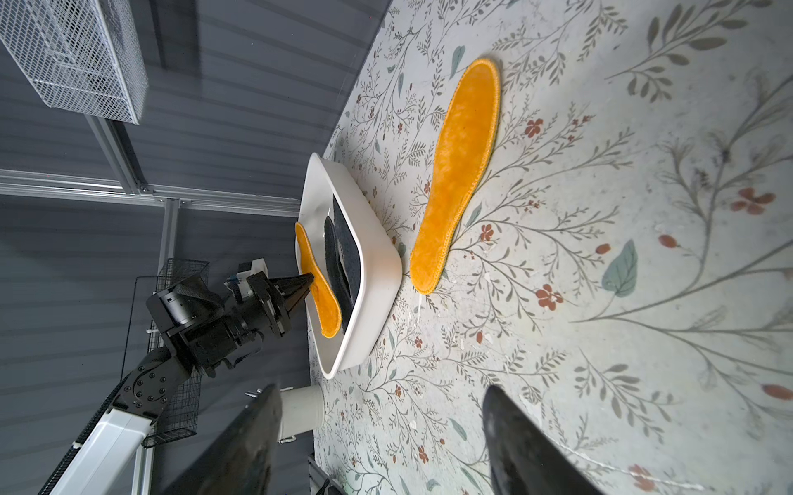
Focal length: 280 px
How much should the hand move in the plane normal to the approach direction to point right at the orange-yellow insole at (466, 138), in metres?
Move 0.080 metres right and 0.051 metres up.
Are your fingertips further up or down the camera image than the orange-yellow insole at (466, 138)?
In the camera image, the fingertips appear further down.
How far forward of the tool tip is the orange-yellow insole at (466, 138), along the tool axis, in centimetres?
The orange-yellow insole at (466, 138): 23.2 centimetres.
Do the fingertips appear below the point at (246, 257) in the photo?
Yes.
